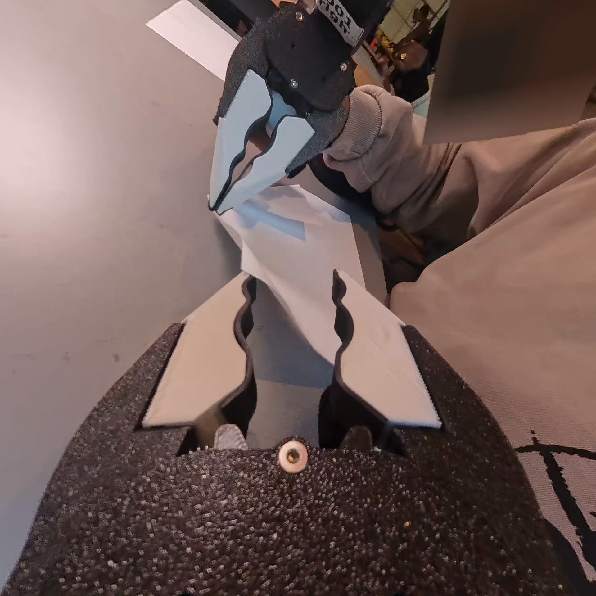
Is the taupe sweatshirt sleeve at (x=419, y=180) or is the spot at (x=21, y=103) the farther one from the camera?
The taupe sweatshirt sleeve at (x=419, y=180) is the more distant one.
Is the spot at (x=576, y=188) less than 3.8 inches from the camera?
No.
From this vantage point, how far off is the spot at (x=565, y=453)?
It's about 155 millimeters away.
